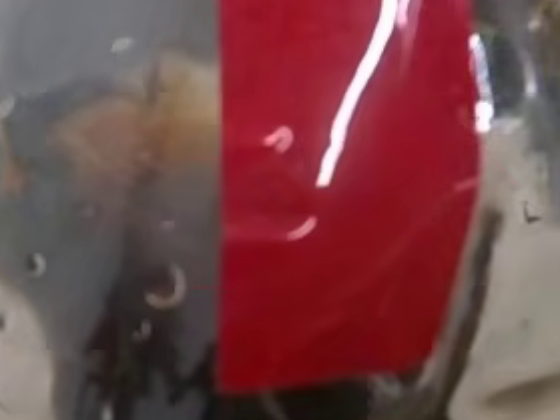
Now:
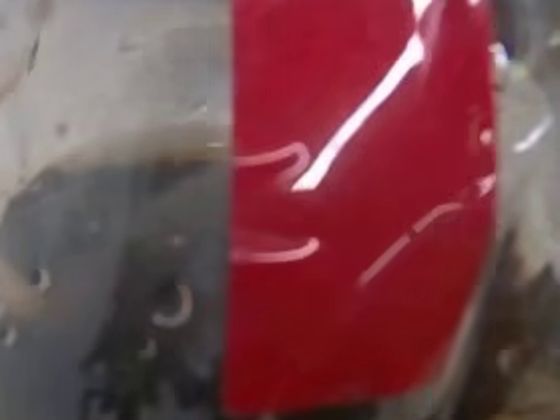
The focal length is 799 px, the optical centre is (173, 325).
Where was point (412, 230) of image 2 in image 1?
moved
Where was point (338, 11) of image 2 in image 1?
moved
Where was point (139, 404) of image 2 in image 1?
on the gripper
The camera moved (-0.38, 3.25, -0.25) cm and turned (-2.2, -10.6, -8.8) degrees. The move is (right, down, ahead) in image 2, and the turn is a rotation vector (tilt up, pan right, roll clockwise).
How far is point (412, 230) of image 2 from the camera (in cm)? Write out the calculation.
Match in image 1: it moved, so can't triangulate
Depth by eye ≈ 8.6 cm
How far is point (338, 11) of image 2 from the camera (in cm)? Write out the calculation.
Match in image 1: it moved, so can't triangulate
Depth by eye ≈ 8.4 cm
